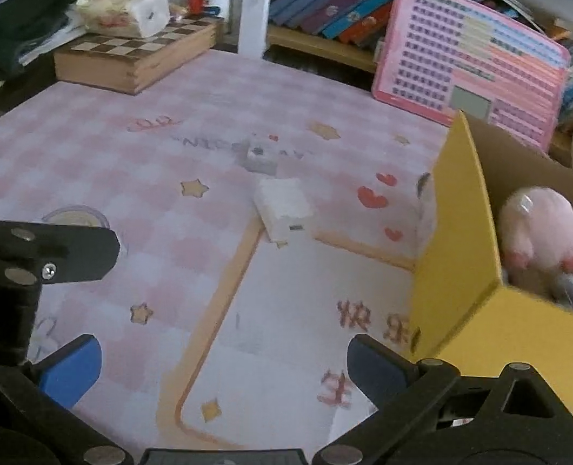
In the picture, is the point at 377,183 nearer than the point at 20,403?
No

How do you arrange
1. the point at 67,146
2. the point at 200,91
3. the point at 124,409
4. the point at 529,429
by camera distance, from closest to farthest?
the point at 529,429
the point at 124,409
the point at 67,146
the point at 200,91

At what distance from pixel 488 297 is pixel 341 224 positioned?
0.194m

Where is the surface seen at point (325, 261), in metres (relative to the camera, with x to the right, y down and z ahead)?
(0.032, 0.023, 0.332)

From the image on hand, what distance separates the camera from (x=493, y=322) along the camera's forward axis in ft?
0.642

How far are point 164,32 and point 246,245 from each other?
1.382 ft

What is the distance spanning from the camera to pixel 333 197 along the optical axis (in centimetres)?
39.6

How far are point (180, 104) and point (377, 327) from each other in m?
0.358

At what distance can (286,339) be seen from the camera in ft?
0.889

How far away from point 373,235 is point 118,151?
268 millimetres

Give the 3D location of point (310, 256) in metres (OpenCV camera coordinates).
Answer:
(0.019, 0.020, 0.332)

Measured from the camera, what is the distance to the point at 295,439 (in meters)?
0.220

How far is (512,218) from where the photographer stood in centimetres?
29.8

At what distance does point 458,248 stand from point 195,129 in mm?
316

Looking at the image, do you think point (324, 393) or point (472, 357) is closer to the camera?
point (472, 357)

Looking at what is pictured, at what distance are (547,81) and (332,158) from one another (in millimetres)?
433

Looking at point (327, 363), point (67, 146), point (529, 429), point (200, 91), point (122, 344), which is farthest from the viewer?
point (200, 91)

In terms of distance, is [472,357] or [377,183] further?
[377,183]

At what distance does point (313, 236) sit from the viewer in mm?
350

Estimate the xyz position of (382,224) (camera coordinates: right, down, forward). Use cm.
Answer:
(9.2, -0.8, 38.1)

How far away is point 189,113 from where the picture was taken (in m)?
0.466

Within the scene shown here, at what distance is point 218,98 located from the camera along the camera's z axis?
507 millimetres

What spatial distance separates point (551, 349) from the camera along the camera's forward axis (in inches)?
7.65
